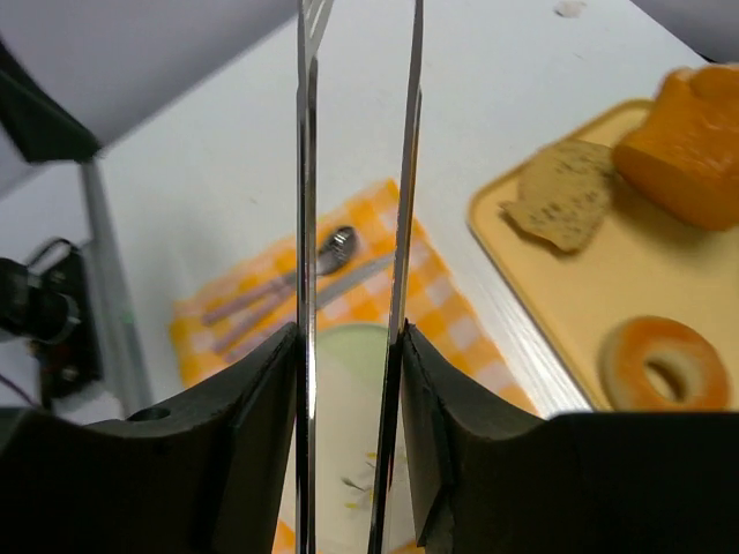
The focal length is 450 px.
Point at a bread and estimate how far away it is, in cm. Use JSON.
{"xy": [566, 185], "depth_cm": 42.6}
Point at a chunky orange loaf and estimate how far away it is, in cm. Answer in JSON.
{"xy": [681, 158], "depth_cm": 31.7}
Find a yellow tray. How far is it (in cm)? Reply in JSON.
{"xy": [648, 264], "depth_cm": 40.4}
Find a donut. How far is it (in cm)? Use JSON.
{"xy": [663, 345], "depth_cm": 34.7}
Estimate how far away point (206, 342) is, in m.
0.523
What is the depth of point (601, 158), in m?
0.423
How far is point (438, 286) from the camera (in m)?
0.452
